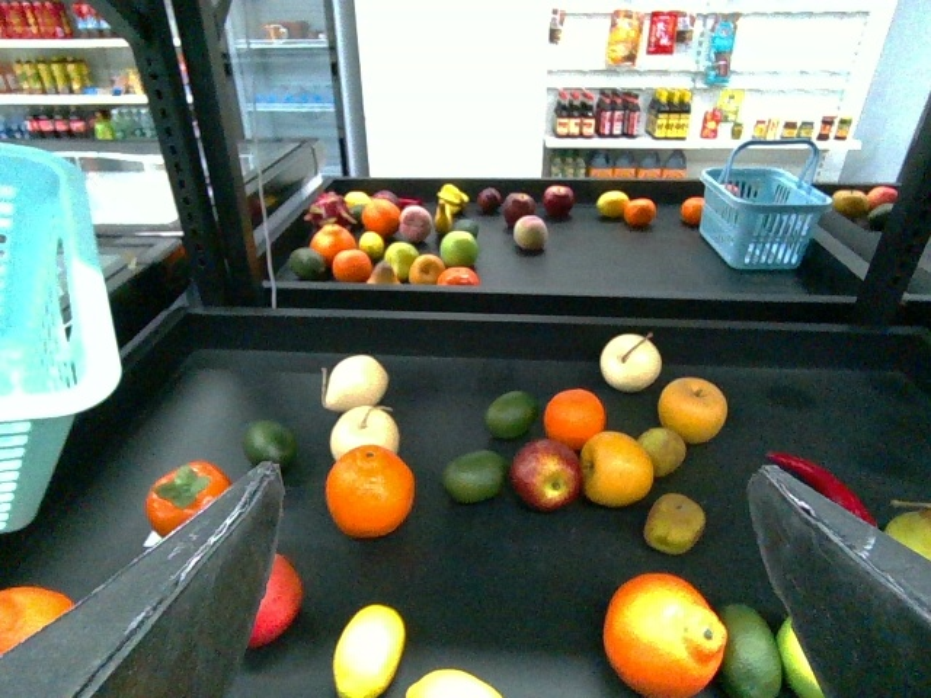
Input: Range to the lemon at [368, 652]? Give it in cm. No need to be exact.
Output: ~49 centimetres
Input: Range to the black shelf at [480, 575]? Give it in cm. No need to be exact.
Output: ~61 centimetres
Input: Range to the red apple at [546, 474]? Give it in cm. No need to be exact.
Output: ~67 centimetres
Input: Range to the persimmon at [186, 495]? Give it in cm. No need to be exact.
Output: ~61 centimetres
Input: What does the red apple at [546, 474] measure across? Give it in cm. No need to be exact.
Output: ~8 centimetres
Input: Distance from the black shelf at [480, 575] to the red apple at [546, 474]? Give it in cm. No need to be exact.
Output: ~13 centimetres
